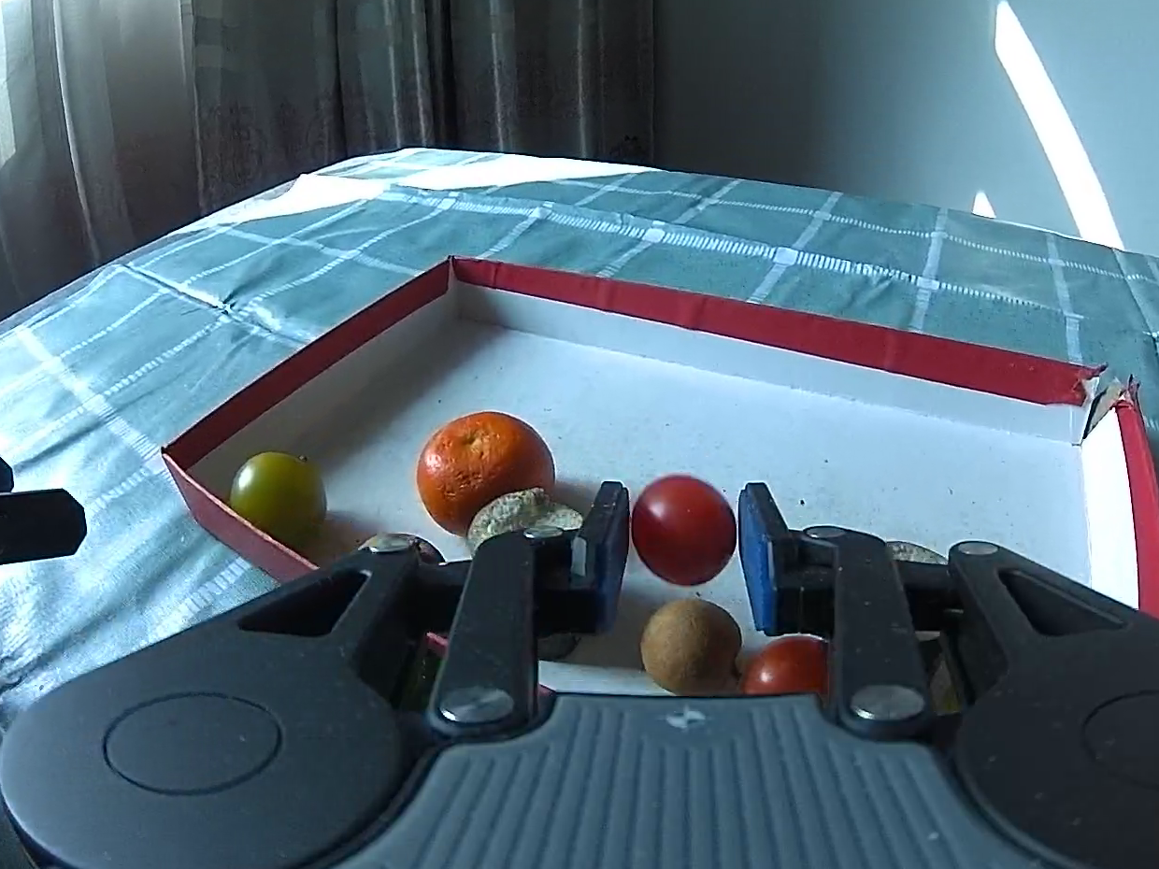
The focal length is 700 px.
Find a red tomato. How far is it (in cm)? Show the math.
Pixel: (682, 525)
Edge pixels: (644, 490), (722, 568)
Size in the image = sqrt((722 - 644)^2 + (568 - 490)^2) = 110 px
Physical size ≈ 2.1 cm
Depth = focal length * physical size / size in the image = 700 * 2.1 / 110 = 13.4 cm
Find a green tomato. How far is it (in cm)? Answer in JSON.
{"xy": [278, 491], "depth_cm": 19.6}
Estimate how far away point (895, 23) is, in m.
0.997
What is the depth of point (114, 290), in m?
0.393
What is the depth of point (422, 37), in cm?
91.6
